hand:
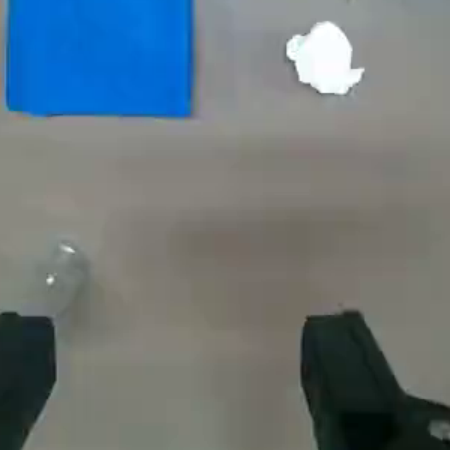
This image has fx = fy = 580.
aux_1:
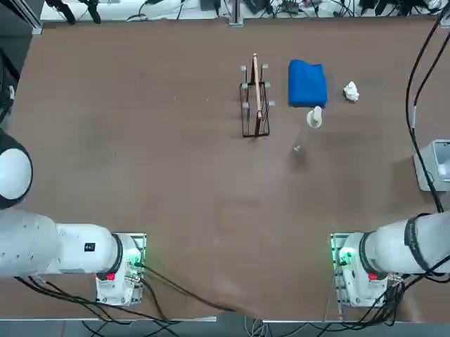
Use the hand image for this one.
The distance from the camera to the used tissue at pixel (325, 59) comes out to 23.0 inches.
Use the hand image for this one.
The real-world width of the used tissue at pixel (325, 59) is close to 2.4 inches.
